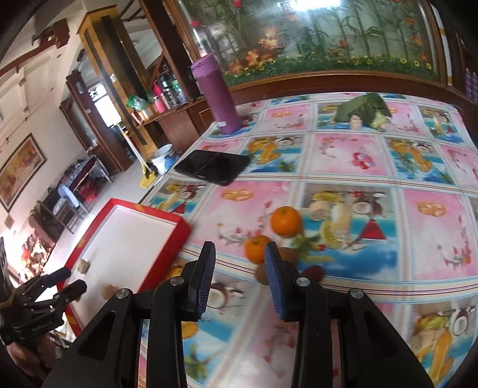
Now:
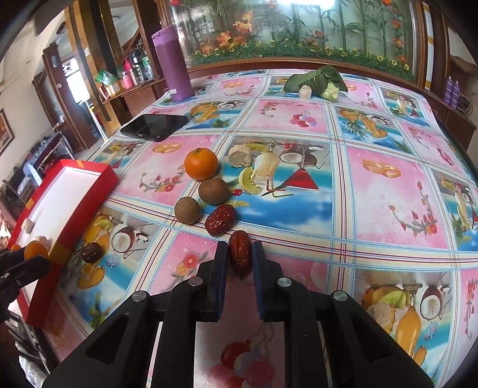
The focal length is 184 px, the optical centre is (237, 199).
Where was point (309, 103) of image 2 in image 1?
[361, 136]
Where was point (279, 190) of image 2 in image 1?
[356, 243]
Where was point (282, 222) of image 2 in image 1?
[362, 273]
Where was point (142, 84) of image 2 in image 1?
[176, 108]
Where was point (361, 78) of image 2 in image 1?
[399, 97]
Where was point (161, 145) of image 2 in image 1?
[229, 190]
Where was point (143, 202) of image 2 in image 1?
[229, 257]
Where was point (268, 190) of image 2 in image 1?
[347, 244]
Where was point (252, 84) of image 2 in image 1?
[300, 113]
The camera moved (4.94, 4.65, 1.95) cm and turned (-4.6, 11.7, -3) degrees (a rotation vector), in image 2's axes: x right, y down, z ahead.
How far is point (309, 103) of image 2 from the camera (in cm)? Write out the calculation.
Match in image 1: (361, 136)
Lens distortion: too large to triangulate
Estimated depth ~ 29.0 cm
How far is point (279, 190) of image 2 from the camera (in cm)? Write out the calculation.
Match in image 1: (356, 243)
Lens distortion: too large to triangulate
Estimated depth ~ 16.5 cm
